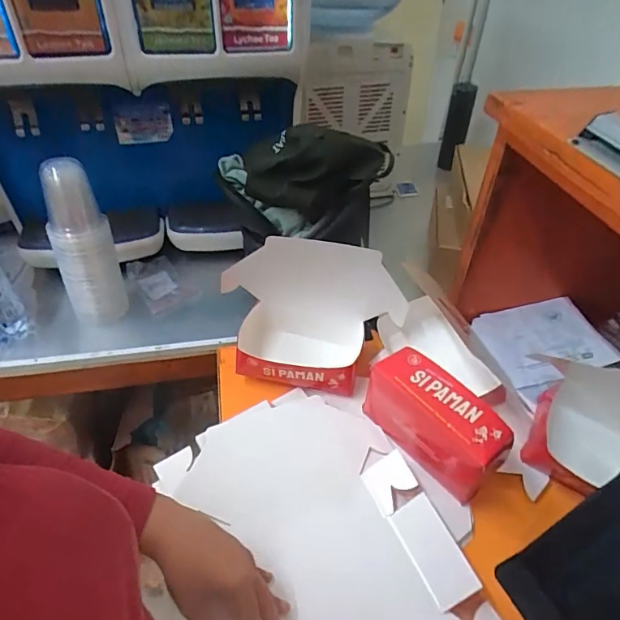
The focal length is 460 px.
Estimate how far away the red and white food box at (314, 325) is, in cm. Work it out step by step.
Endpoints: (221, 292), (401, 292)
True size: about 26.8 cm
Apparent size = 401 - 221 = 180 px
Distance = focal length * true size / apparent size = 460 * 26.8 / 180 = 68.5 cm
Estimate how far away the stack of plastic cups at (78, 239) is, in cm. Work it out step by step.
Endpoints: (55, 158), (107, 322)
True size: about 27.9 cm
Apparent size = sqrt((107 - 55)^2 + (322 - 158)^2) = 172 px
Distance = focal length * true size / apparent size = 460 * 27.9 / 172 = 74.6 cm
